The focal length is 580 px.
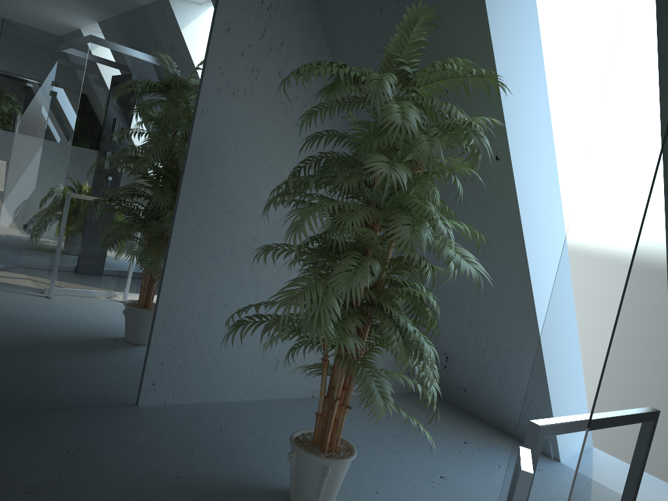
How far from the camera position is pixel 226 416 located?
122 inches

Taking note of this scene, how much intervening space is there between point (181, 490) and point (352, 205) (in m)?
1.32

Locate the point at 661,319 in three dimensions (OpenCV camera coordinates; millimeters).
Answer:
(356, 76, 629)

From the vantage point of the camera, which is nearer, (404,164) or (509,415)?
(404,164)

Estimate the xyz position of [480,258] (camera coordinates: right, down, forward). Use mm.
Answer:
(798, 44, 3154)

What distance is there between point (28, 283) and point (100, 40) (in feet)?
3.67

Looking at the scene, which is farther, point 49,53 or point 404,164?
point 49,53

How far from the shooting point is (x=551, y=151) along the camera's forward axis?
9.26 ft

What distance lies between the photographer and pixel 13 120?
241cm

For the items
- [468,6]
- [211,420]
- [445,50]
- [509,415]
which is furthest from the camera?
[509,415]

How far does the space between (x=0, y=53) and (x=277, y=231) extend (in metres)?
1.56

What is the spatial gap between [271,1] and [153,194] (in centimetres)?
117

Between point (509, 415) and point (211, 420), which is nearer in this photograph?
point (211, 420)

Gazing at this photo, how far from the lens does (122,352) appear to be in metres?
2.90

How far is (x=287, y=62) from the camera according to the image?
3113 millimetres

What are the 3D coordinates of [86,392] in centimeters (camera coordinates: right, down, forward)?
(-121, 69, 283)

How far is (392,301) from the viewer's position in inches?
90.4

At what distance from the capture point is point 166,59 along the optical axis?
8.98ft

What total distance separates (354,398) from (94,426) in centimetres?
173

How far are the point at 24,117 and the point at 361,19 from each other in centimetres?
164

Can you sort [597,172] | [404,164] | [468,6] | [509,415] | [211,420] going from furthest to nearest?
[509,415] > [211,420] > [468,6] > [404,164] > [597,172]

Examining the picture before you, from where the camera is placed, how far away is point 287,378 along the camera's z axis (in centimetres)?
354

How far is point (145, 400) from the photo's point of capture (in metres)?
3.00
